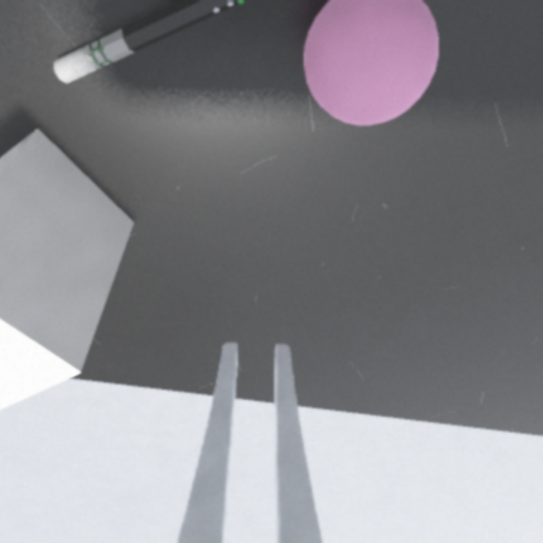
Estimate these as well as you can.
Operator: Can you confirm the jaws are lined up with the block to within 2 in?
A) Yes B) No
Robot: B
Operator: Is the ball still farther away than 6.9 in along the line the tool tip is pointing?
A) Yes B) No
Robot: B
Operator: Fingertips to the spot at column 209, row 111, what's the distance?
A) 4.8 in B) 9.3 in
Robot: A
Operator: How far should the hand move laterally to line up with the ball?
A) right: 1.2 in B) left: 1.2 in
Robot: A
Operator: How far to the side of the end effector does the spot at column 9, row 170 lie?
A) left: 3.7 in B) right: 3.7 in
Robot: A
